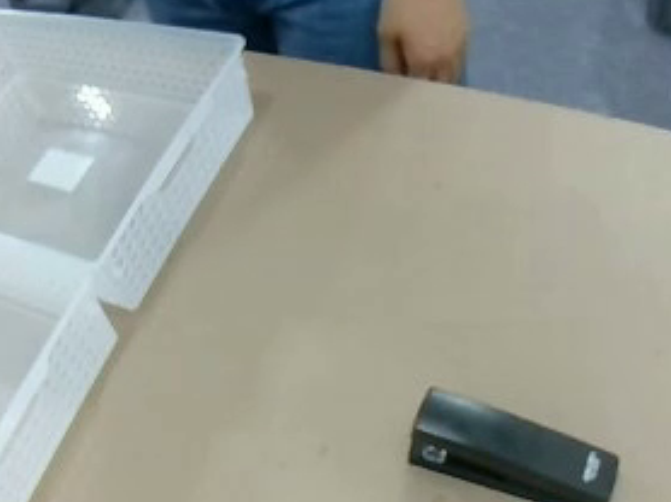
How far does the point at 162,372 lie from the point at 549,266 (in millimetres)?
262

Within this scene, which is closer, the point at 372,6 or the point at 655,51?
the point at 372,6

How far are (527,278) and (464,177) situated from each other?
0.094 meters

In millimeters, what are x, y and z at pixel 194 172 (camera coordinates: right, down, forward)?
(-100, -57, 620)

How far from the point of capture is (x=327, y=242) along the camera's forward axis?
0.601 metres

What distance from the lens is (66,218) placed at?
0.659 metres

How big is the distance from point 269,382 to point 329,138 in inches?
7.90

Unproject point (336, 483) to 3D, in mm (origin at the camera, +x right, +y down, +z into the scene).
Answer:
(1, 136, 502)

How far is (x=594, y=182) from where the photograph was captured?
0.588m

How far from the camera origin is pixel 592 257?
555mm

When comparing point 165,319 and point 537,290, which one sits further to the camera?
point 165,319

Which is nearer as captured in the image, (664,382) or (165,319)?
(664,382)

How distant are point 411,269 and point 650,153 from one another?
192mm

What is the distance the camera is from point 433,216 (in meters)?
0.596

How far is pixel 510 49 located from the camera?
1916 mm

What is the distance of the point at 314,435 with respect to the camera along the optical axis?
0.522 meters

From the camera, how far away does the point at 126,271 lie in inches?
22.51

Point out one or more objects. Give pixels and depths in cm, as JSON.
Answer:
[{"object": "stapler", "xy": [510, 452], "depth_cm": 44.6}]
